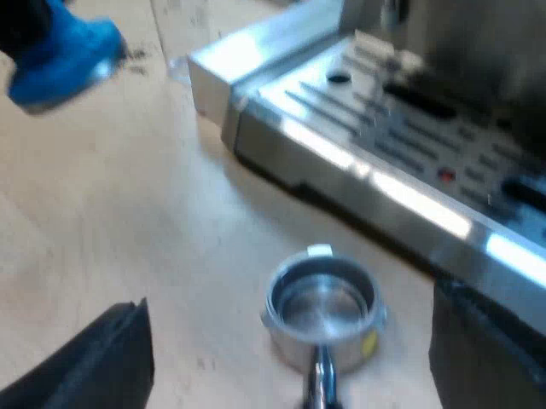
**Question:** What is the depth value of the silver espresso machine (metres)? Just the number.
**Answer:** 0.343

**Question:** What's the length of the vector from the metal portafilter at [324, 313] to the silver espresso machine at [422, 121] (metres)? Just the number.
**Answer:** 0.145

